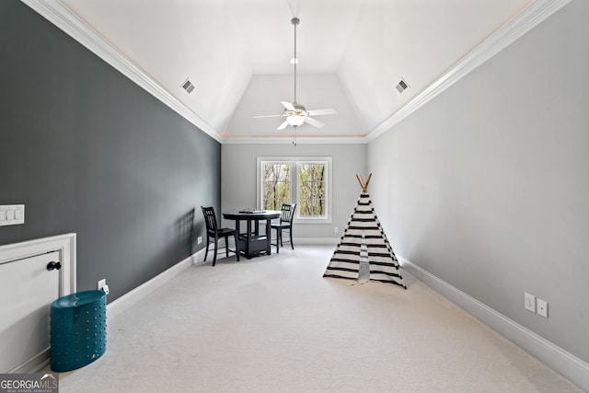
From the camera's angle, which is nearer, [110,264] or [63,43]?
[63,43]

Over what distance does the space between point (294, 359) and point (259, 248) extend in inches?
132

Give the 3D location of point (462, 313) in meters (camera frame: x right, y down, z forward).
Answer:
(1.63, 1.13, 2.78)

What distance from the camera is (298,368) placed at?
1.89m

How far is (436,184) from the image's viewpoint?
3.45m

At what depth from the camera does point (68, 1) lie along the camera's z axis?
204cm

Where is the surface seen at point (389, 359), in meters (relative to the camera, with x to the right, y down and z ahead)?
(0.66, 1.13, 1.99)

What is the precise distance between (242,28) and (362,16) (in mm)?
1642

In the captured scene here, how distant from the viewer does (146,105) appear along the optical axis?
328 cm

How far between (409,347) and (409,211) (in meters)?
2.45

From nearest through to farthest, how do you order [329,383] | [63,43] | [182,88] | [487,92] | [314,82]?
[329,383], [63,43], [487,92], [182,88], [314,82]

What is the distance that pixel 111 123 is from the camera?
2.66 metres

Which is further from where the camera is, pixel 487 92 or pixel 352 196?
pixel 352 196

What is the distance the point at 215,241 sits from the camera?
4.65m

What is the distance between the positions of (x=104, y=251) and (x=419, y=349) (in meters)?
2.72

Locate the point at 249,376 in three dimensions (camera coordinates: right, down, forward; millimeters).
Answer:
(-280, 1133, 1800)

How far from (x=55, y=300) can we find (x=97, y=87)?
5.65 ft

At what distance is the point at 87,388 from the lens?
167 centimetres

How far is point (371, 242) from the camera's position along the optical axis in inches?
153

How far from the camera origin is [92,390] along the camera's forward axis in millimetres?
1657

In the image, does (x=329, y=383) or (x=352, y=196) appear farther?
(x=352, y=196)

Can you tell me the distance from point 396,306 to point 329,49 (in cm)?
399

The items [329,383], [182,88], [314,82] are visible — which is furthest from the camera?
[314,82]
